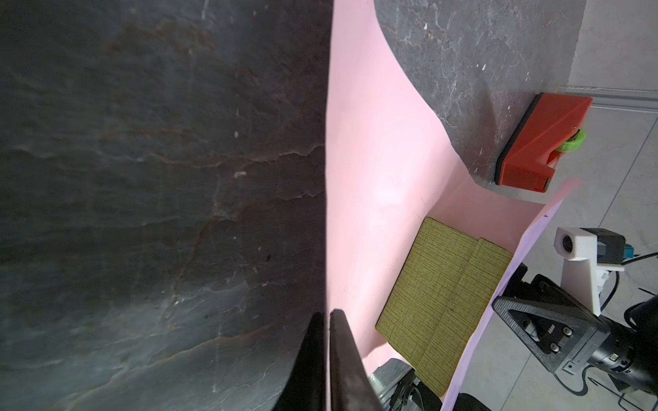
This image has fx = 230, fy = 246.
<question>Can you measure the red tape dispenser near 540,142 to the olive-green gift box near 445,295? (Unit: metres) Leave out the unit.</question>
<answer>0.29</answer>
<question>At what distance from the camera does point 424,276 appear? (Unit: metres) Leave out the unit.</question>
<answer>0.22</answer>
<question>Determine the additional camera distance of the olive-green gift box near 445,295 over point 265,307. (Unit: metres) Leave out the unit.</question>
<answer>0.08</answer>
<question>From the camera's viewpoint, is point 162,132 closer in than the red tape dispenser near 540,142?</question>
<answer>yes</answer>
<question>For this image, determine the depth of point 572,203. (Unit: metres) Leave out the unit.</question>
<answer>0.63</answer>
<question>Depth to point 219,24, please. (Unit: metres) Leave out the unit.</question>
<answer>0.07</answer>
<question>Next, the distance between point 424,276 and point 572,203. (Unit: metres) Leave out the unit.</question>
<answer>0.72</answer>
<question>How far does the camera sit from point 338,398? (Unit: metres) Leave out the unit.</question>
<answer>0.06</answer>
